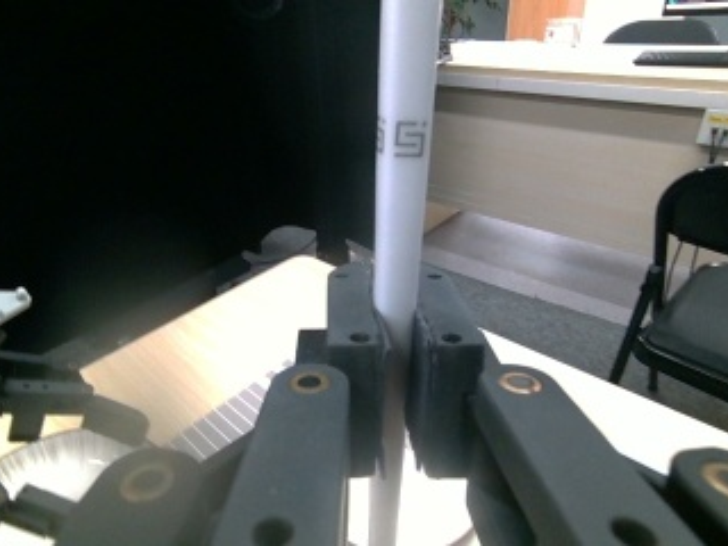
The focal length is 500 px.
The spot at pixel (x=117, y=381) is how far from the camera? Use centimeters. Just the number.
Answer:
51.3
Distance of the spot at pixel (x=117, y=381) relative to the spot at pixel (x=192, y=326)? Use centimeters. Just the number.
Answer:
10.8
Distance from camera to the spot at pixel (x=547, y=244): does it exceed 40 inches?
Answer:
Yes
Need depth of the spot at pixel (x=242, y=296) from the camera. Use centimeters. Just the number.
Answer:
64.3
